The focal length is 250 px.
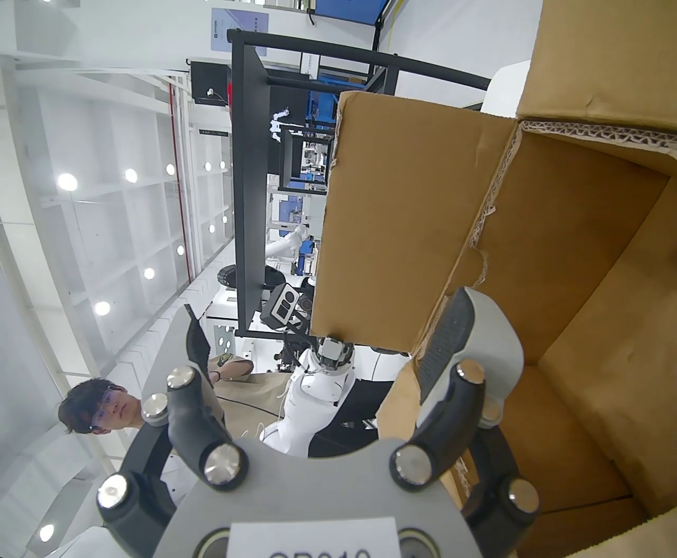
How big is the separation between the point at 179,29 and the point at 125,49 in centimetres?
72.4

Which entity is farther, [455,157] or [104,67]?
[104,67]

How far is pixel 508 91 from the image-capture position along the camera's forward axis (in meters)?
0.36

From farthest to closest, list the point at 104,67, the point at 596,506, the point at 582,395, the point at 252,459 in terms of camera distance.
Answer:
1. the point at 104,67
2. the point at 582,395
3. the point at 596,506
4. the point at 252,459

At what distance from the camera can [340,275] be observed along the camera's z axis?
24.3cm

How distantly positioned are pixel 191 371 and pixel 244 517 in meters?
0.04

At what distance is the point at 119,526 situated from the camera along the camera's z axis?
6.1cm

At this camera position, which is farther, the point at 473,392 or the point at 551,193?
the point at 551,193

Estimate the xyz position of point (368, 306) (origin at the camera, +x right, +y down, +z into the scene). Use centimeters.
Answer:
(3.9, 2.2, 26.0)

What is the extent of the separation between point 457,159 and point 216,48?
3.97m

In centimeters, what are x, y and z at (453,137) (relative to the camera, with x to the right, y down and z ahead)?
(8.9, -10.7, 17.5)

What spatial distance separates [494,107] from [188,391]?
21.93 inches

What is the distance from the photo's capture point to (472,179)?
0.618 feet

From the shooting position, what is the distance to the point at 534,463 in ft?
0.65

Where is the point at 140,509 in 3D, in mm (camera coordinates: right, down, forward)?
(-48, 56, 63)

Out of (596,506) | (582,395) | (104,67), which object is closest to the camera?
(596,506)

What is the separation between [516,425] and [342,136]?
282 mm

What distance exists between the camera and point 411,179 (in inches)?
7.60

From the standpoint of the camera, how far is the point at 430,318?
259 millimetres

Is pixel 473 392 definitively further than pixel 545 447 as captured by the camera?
No

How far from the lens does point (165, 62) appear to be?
2835mm

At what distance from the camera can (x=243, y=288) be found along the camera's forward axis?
2.447 feet
